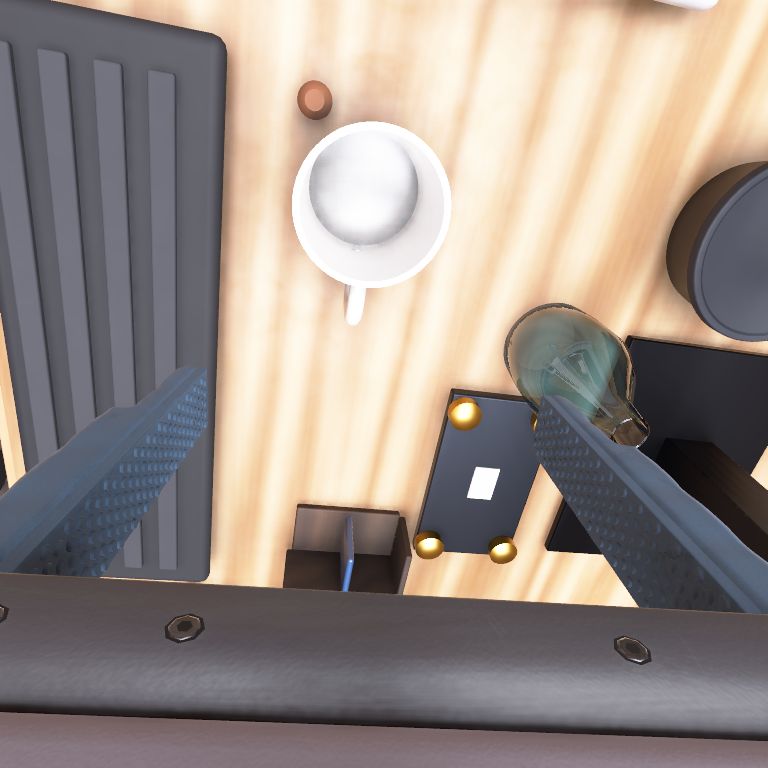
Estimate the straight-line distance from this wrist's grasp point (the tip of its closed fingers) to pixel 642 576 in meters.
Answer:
0.11

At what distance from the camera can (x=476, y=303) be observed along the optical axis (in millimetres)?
431

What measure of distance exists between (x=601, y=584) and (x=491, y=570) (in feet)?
0.44

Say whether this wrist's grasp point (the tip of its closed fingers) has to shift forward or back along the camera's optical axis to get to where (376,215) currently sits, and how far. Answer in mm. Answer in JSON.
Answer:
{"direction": "forward", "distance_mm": 179}

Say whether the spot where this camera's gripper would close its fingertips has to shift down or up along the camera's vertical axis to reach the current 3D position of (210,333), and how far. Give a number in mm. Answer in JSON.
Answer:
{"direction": "up", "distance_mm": 48}

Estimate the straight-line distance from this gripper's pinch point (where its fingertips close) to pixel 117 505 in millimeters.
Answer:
102

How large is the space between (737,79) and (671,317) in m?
0.18

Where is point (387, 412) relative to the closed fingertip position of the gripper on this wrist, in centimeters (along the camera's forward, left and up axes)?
(26.2, -0.7, -1.5)

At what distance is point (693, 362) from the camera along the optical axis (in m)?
0.46

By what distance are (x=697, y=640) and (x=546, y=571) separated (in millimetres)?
550

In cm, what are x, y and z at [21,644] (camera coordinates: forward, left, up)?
(6.2, 4.2, -3.1)

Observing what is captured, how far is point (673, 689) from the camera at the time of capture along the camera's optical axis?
0.214 feet

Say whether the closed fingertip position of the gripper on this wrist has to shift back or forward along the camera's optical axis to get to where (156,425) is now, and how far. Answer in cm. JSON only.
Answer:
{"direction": "back", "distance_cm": 5.7}

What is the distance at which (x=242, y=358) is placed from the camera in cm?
43.5

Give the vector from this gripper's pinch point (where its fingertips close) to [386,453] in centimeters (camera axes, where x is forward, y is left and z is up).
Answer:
(28.2, -0.6, -5.4)

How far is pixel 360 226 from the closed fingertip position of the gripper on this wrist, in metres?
0.22

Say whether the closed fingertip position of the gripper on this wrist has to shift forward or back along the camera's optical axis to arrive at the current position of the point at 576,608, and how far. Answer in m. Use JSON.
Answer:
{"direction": "back", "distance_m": 0.131}

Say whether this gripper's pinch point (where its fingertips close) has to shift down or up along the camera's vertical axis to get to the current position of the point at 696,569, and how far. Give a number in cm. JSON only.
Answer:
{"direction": "down", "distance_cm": 2.8}

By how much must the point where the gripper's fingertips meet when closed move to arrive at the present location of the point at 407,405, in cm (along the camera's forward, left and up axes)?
(26.1, -2.4, -0.9)

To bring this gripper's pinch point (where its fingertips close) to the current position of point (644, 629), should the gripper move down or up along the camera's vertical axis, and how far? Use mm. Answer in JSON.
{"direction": "down", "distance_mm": 24}
